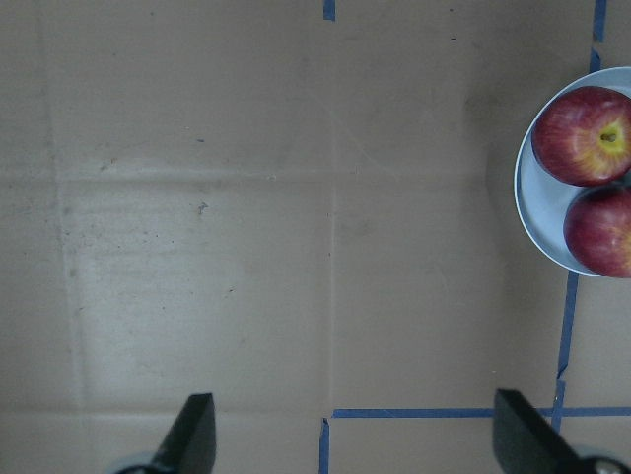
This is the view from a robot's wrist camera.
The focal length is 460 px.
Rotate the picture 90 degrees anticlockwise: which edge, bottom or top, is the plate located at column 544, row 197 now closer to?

top

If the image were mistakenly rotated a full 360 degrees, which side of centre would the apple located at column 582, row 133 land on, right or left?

right

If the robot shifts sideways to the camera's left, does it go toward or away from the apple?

away from

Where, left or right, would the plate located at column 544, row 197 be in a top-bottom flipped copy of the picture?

right

